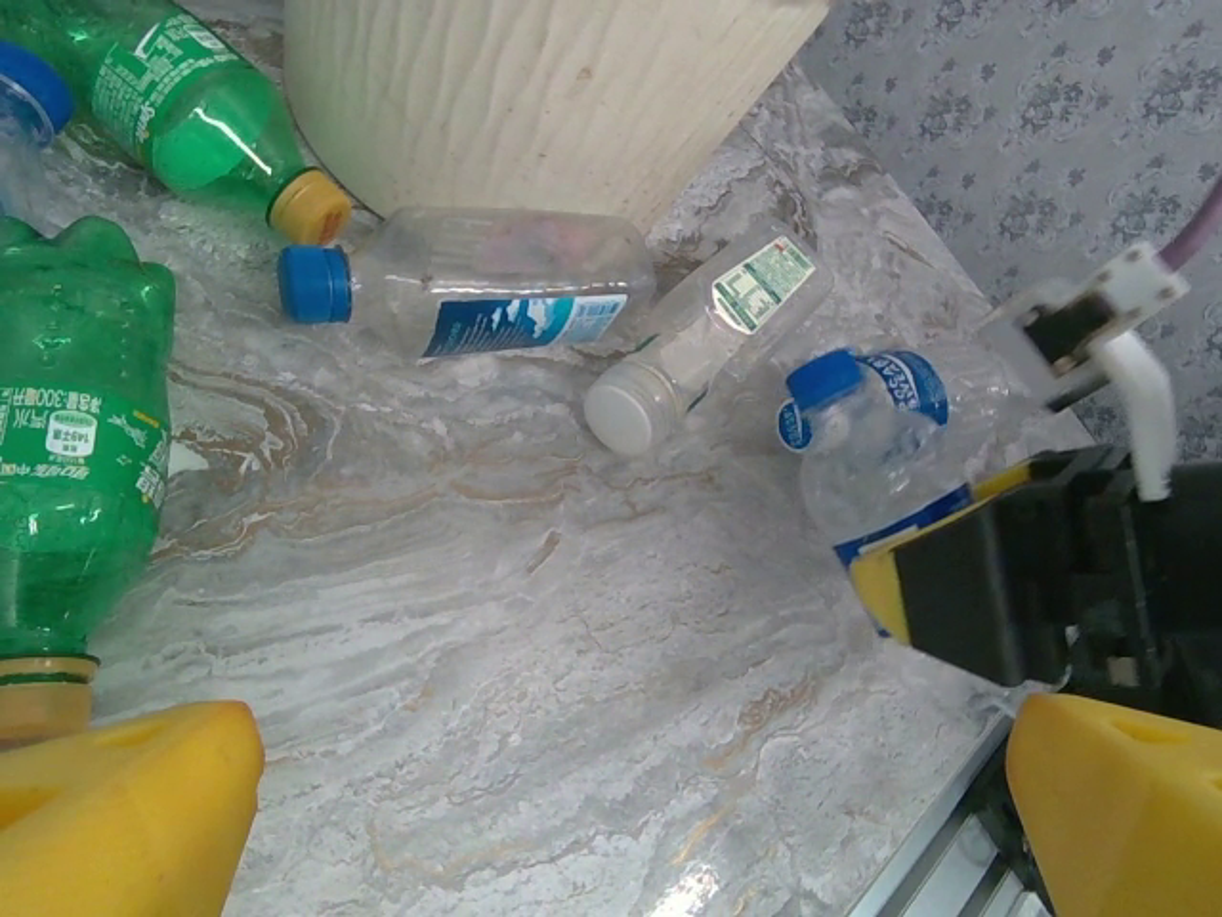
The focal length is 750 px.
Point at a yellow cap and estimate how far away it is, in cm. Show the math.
Pixel: (312, 209)
Endpoints: (289, 238), (333, 182)
Span in the image = √((333 − 289)² + (238 − 182)²) = 71 px
Actual span ≈ 2.9 cm
Depth = focal length × actual span / span in the image = 750 × 2.9 / 71 = 30.6 cm
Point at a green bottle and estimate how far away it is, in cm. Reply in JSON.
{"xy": [86, 310], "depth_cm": 22.8}
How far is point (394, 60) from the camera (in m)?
0.294
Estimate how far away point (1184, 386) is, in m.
0.592
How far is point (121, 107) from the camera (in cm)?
28.4
